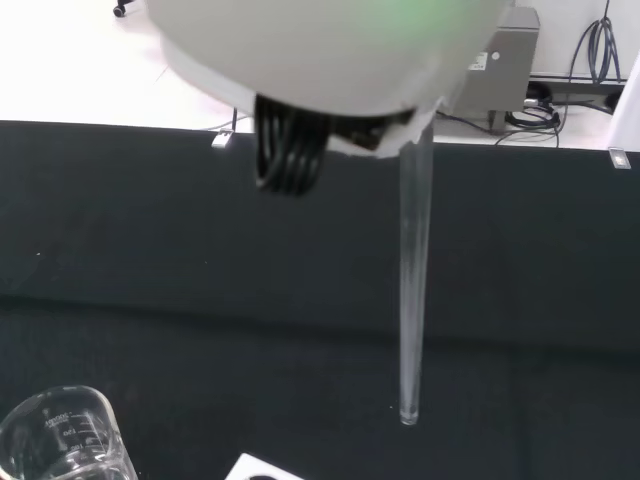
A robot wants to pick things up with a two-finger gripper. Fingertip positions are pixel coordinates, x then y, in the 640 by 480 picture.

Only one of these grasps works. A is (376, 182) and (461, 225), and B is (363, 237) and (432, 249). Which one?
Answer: A

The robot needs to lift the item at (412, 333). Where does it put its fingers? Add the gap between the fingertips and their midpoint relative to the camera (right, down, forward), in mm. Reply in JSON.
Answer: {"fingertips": [[382, 191], [451, 208]], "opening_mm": 40, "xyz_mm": [52, -23, 338]}

